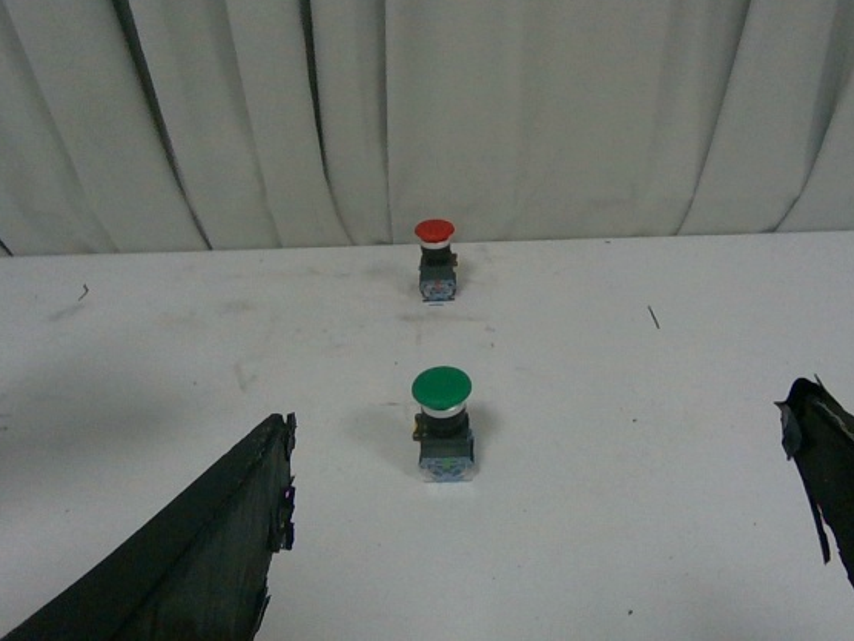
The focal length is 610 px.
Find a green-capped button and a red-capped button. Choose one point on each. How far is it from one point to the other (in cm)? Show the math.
Green-capped button: at (441, 388), depth ≈ 38.6 cm
Red-capped button: at (438, 229), depth ≈ 58.1 cm
Gap in the image plane ≈ 11.6 cm
Depth gap = 58.1 − 38.6 = 19.5 cm
Total distance = √(gap in the image plane² + depth gap²) = √(11.6² + 19.5²) = 22.7 cm
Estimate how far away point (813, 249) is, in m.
0.68
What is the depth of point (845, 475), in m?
0.09
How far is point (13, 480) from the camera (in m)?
0.43
